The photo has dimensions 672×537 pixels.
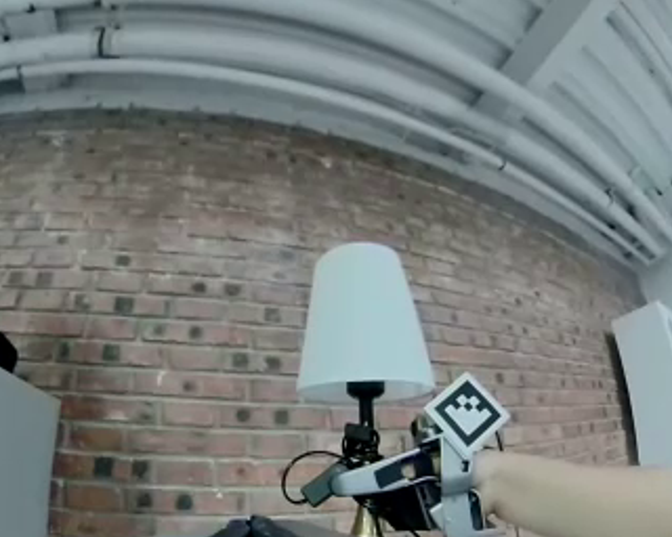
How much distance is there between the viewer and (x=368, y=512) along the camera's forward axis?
0.289 meters

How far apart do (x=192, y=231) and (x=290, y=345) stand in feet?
1.259

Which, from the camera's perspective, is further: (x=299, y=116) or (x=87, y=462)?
(x=299, y=116)

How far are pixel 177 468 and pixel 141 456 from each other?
7.5 centimetres

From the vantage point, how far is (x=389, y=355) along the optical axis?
0.346 m

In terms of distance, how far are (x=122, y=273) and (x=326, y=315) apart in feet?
1.755

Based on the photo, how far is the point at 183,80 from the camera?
3.482ft

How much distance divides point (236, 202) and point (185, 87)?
591 mm

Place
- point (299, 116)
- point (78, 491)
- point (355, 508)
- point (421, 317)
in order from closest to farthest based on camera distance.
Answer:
point (78, 491) → point (355, 508) → point (421, 317) → point (299, 116)

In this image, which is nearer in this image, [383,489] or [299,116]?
[383,489]

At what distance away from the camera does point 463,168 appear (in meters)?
1.556

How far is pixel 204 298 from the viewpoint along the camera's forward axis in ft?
2.227

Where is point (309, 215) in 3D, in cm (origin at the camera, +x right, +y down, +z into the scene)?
(-7.3, -15.7, 96.2)

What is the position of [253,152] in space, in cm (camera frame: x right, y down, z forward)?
(-25.0, -38.8, 103.6)

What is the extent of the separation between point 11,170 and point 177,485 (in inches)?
40.35

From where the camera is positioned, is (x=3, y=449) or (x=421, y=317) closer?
(x=3, y=449)

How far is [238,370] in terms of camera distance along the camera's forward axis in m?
0.620

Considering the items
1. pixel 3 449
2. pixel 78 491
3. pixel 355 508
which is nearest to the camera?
pixel 3 449

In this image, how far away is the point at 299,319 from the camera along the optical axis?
2.462ft

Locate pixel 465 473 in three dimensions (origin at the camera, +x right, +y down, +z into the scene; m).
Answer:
(0.135, 0.182, 0.266)

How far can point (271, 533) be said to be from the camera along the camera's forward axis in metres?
0.074

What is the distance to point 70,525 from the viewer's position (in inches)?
11.99

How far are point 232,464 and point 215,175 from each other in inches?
31.24
